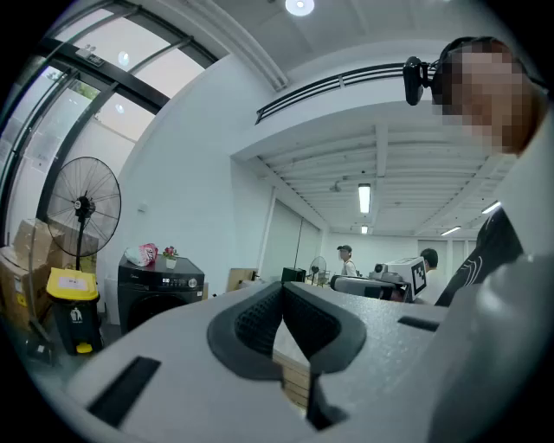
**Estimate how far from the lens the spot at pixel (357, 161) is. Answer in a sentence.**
In this image, the depth of the spot at pixel (357, 161) is roughly 1.78 meters.

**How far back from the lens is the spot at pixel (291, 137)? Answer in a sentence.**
The distance from the camera to the spot at pixel (291, 137) is 1.38 meters.

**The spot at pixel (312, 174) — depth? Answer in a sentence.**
From the lens, the spot at pixel (312, 174) is about 2.44 meters away.

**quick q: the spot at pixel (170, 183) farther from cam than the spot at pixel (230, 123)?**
No.

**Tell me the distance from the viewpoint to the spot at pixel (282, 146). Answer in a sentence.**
The z-distance from the camera to the spot at pixel (282, 146) is 1.94 meters.

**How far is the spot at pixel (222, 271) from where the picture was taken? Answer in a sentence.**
The spot at pixel (222, 271) lies at roughly 1.81 meters from the camera.

